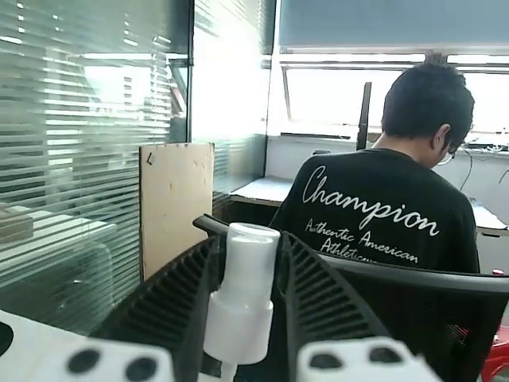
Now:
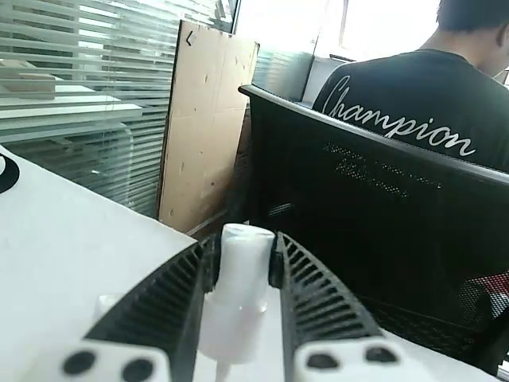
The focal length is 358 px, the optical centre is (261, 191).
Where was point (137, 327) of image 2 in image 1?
on the gripper
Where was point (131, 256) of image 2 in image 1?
out of view
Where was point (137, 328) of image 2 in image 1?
on the gripper
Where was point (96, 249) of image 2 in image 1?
out of view
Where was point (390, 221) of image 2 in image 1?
hidden
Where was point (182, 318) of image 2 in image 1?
on the gripper
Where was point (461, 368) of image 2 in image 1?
out of view
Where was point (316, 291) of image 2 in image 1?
on the gripper
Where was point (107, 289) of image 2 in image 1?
out of view
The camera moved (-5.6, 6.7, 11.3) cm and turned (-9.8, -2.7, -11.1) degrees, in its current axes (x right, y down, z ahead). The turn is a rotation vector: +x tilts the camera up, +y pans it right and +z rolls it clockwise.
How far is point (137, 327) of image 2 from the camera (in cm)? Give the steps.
Same point in image 1: it moves with the camera, so can't triangulate
Depth by eye: about 8.5 cm
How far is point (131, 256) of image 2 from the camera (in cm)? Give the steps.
Same point in image 1: out of view, so can't triangulate
Depth by eye: about 39.1 cm
